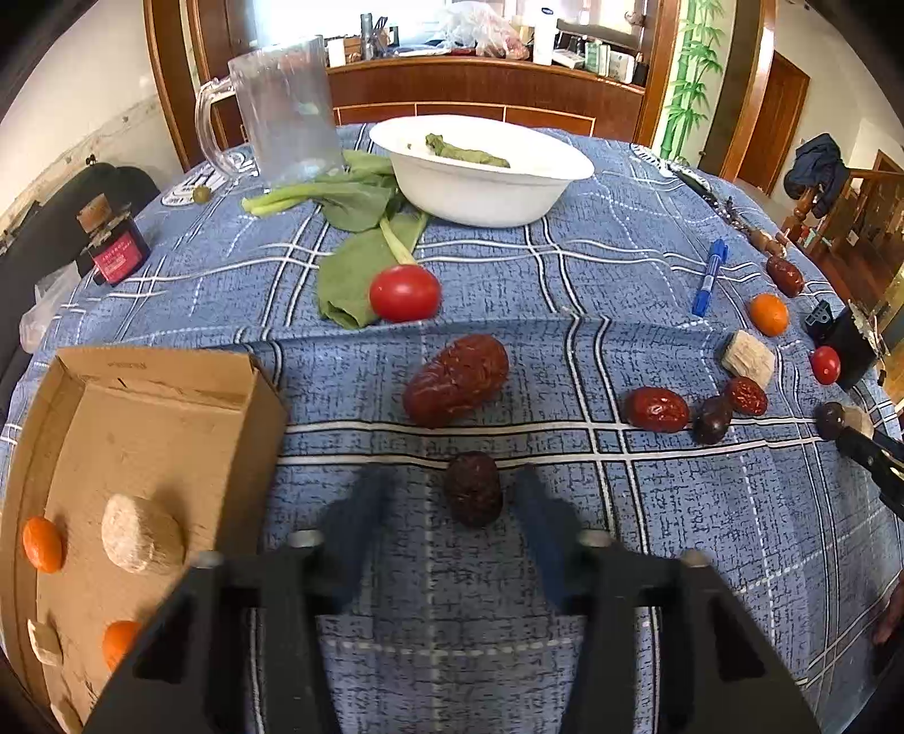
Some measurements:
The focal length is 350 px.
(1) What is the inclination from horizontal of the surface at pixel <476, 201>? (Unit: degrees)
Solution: 73°.
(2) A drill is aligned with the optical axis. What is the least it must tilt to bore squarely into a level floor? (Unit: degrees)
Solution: 35°.
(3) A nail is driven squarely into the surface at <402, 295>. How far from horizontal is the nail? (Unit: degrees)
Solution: 58°.
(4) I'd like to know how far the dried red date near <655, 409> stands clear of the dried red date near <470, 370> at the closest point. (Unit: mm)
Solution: 54 mm.
